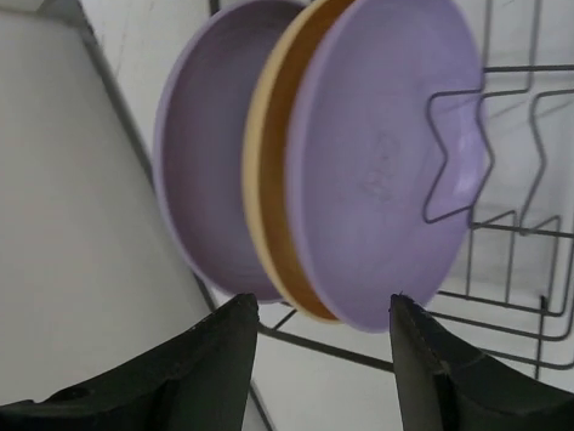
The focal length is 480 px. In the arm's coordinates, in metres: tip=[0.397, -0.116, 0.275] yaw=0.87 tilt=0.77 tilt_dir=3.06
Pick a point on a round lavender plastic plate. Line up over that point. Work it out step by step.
Round lavender plastic plate: at (365, 158)
Going straight down, the gripper lands at: (495, 189)
Error right in the image ≈ -0.046 m
Error up in the image ≈ 0.032 m
Image right, in the arm's axes = (cos(yaw), sin(yaw)) = (cos(0.87), sin(0.87)) = (0.645, 0.764)
Image up, in the arm's axes = (-sin(yaw), cos(yaw)) = (-0.764, 0.645)
Move = error right × image right + error up × image up = -0.046 × (0.645, 0.764) + 0.032 × (-0.764, 0.645) = (-0.054, -0.015) m
Target = tip + move = (0.397, -0.116) + (-0.054, -0.015) = (0.343, -0.131) m
Length of the move = √((-0.054)² + (-0.015)²) = 0.056 m
Already lined up (within 0.02 m)? 0.056 ≥ 0.02, so no
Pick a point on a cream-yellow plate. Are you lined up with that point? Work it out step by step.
Cream-yellow plate: at (284, 67)
Going straight down, the gripper lands at: (495, 189)
Error right in the image ≈ -0.058 m
Error up in the image ≈ 0.077 m
Image right, in the arm's axes = (cos(yaw), sin(yaw)) = (cos(0.87), sin(0.87)) = (0.645, 0.764)
Image up, in the arm's axes = (-sin(yaw), cos(yaw)) = (-0.764, 0.645)
Move = error right × image right + error up × image up = -0.058 × (0.645, 0.764) + 0.077 × (-0.764, 0.645) = (-0.096, 0.005) m
Target = tip + move = (0.397, -0.116) + (-0.096, 0.005) = (0.301, -0.111) m
Length of the move = √((-0.096)² + 0.005²) = 0.096 m
Lined up (within 0.02 m)? 0.096 ≥ 0.02, so no
